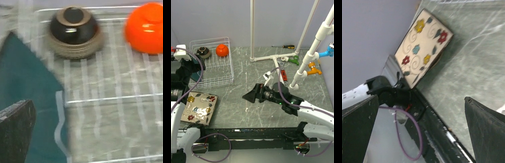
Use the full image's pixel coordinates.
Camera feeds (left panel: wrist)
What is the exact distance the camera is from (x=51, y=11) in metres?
0.654

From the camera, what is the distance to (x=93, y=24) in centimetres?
53.3

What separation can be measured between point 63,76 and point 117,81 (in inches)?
4.04

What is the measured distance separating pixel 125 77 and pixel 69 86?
0.351 ft

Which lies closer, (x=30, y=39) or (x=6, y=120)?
(x=6, y=120)

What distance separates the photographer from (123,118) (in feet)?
1.662

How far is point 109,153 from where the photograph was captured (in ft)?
1.555

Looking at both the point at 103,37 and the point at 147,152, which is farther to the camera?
the point at 103,37

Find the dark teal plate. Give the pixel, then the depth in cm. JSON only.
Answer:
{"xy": [22, 79], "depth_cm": 37.6}

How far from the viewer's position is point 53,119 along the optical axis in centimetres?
44.4

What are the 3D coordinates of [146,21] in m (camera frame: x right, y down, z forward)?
(0.121, -0.111, 0.524)

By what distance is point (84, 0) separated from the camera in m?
0.622

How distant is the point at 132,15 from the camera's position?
0.549 meters

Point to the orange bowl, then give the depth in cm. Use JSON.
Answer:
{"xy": [151, 27], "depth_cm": 52.1}

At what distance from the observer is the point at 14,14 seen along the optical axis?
2.152ft

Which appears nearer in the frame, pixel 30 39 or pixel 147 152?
pixel 147 152

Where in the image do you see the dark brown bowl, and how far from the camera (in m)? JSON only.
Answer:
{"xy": [74, 32], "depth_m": 0.517}

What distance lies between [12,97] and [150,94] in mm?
274

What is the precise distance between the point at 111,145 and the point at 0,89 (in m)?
0.230

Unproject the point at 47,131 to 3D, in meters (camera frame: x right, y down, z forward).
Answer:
(-0.045, 0.070, 0.419)
